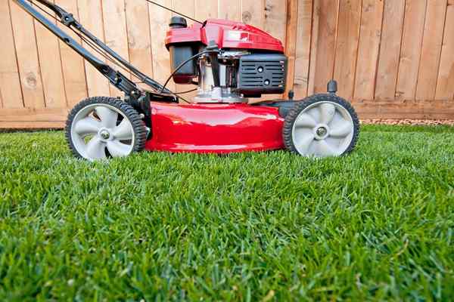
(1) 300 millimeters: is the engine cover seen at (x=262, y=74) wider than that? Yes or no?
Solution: No
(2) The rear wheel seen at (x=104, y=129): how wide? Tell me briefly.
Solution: Probably around 216 millimeters.
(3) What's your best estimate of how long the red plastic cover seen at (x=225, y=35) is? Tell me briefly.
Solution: Roughly 332 millimeters.
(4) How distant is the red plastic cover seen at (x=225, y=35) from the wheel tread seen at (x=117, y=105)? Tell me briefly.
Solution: About 361 millimeters.
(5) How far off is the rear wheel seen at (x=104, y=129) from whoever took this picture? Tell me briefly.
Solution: 818 millimeters from the camera.
